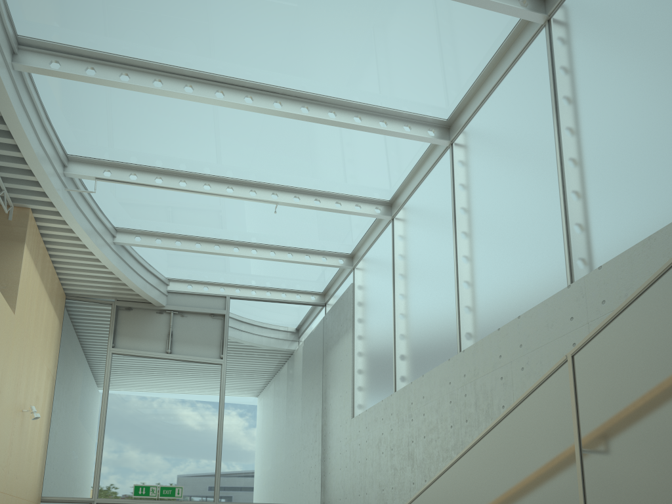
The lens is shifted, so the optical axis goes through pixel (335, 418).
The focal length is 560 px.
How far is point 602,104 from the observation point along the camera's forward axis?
4164 mm

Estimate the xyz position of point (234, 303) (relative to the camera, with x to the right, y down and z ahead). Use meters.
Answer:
(-1.94, -2.21, 10.69)

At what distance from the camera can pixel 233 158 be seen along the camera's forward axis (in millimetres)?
6919

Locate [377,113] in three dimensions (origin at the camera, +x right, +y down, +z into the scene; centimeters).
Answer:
(46, -340, 620)

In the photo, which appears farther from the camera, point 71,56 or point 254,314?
point 254,314

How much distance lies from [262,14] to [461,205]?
2.66m

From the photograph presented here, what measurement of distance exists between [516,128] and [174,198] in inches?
184

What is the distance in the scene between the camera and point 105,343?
9.81 m

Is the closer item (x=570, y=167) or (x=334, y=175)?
(x=570, y=167)

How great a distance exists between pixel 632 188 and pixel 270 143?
4353 millimetres

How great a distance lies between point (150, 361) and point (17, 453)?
3186 millimetres

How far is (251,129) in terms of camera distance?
6416 millimetres

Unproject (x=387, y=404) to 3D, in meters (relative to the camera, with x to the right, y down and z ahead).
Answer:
(0.71, -0.20, 7.65)

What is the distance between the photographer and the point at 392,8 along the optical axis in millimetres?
4947

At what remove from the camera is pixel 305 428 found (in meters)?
10.6

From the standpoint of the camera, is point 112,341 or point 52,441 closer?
point 52,441

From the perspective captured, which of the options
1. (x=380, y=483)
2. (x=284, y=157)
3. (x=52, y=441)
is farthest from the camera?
(x=52, y=441)

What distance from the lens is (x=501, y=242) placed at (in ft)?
17.4

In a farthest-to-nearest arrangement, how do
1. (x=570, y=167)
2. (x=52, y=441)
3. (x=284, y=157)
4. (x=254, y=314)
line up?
(x=254, y=314) → (x=52, y=441) → (x=284, y=157) → (x=570, y=167)

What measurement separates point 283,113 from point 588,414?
5.30 m

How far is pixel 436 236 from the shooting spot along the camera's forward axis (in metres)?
6.66

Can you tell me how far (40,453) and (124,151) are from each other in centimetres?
469

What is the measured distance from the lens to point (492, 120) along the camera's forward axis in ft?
18.5
